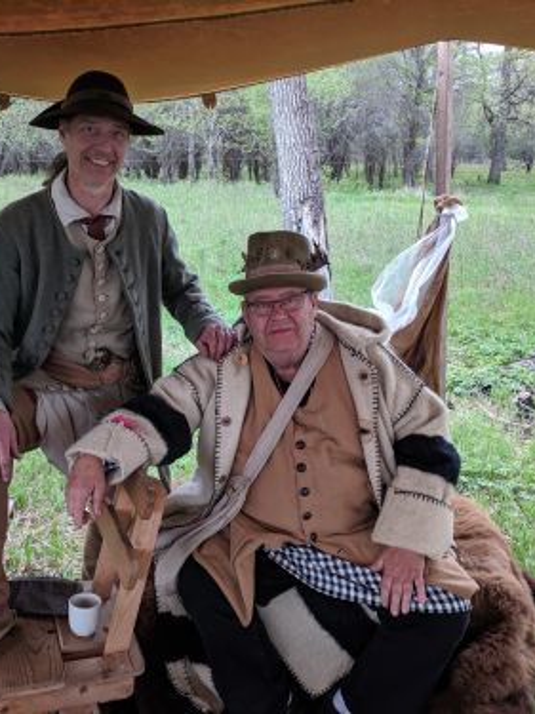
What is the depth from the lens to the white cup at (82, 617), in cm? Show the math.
Edge pixels: (85, 591), (85, 638)
Actual size across the view: about 14.3 cm
Apparent size = 638 - 591 = 47 px
Focal length: about 790 px
Depth = focal length * actual size / apparent size = 790 * 14.3 / 47 = 240.4 cm
